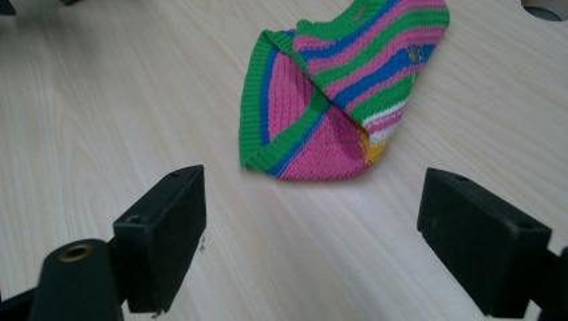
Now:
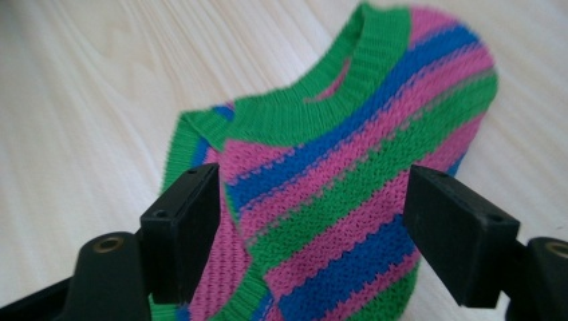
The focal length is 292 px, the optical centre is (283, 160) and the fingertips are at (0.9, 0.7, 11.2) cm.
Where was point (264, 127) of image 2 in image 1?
[315, 34]
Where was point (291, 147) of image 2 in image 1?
[333, 40]
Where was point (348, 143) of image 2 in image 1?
[368, 31]
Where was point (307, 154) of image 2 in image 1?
[344, 42]
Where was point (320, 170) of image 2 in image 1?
[352, 47]
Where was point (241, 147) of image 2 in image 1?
[306, 38]
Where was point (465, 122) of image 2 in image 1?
[431, 25]
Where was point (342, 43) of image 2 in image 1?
out of view
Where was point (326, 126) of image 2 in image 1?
[353, 28]
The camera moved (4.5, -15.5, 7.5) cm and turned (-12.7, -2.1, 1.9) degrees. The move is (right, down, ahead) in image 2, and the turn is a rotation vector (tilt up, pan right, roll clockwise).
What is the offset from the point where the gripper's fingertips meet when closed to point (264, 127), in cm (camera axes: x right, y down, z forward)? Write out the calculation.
In image 1: (315, 34)
Lens distortion: small
Corrected for the turn = (315, 34) rotated by (12.7, 2.1, -1.9) degrees = (325, -55)
Shift in y = -55 - 127 = -182 px
Pixels from centre = -55 - 160 = -215 px
Depth = (focal length * move down - pixels from centre * move ahead) / shift = (292 * (-15.5) - (-215) * 7.5) / (-182) = (-4526 - (-1612.5)) / (-182) = -2913.5 / (-182) = 16.0 cm
Right of the camera = (x - centre x) * depth / focal length = (264 - 283) * 16.0 / 292 = -1.0 cm
Down from the camera = (y - centre y) * depth / focal length = (127 - 160) * 16.0 / 292 = -1.8 cm
From the fingertips = (right, down, depth) - fingertips = (-1.0, -1.8, 16.0) - (0.9, 0.7, 11.2) = (-1.9, -2.5, 4.8) cm
If I closed now, would that point be between the fingertips? no
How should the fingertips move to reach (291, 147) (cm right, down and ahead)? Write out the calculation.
In image 1: (333, 40)
Lens distortion: small
Corrected for the turn = (333, 40) rotated by (12.7, 2.1, -1.9) degrees = (346, -48)
Shift in y = -48 - 147 = -195 px
Pixels from centre = -48 - 160 = -208 px
Depth = (focal length * move down - pixels from centre * move ahead) / shift = (292 * (-15.5) - (-208) * 7.5) / (-195) = (-4526 - (-1560)) / (-195) = -2966 / (-195) = 15.2 cm
Right of the camera = (x - centre x) * depth / focal length = (291 - 283) * 15.2 / 292 = 0.4 cm
Down from the camera = (y - centre y) * depth / focal length = (147 - 160) * 15.2 / 292 = -0.7 cm
From the fingertips = (right, down, depth) - fingertips = (0.4, -0.7, 15.2) - (0.9, 0.7, 11.2) = (-0.5, -1.4, 4.0) cm
If I closed now, would that point be between the fingertips? no
